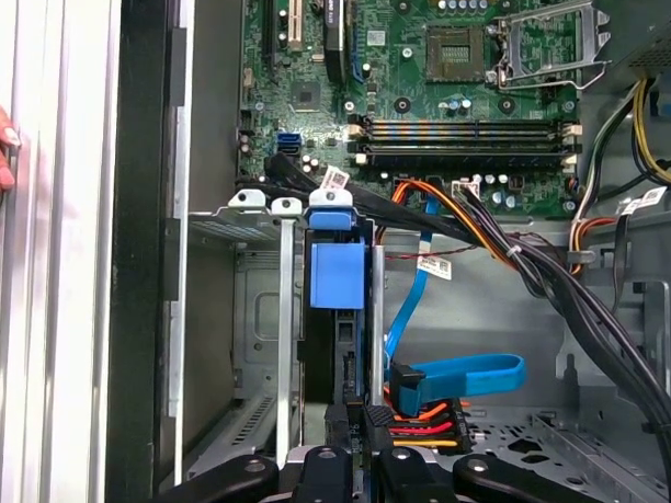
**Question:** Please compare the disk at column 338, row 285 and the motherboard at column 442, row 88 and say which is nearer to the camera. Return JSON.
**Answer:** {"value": "disk"}

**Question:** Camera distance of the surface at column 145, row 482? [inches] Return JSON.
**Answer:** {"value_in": 6.3}

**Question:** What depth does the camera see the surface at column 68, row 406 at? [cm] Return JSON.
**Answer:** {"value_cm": 34.2}

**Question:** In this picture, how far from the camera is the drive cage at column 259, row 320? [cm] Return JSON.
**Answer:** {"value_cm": 33.6}

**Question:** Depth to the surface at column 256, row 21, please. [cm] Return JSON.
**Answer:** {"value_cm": 33.3}

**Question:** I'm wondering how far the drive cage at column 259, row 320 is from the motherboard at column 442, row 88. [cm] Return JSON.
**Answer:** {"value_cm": 22.3}

